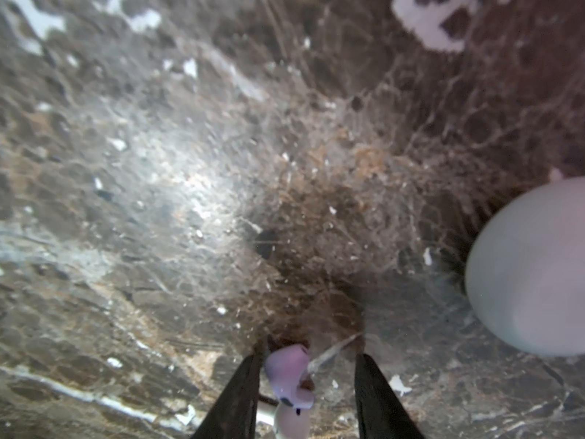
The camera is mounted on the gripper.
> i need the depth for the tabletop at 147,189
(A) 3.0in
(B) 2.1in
(A)
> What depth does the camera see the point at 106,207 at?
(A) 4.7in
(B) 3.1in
(B)
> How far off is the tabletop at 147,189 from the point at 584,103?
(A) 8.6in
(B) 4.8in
(B)
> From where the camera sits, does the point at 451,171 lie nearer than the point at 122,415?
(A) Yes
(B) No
(A)
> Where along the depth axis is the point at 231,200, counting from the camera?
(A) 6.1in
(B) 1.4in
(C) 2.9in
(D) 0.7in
(C)
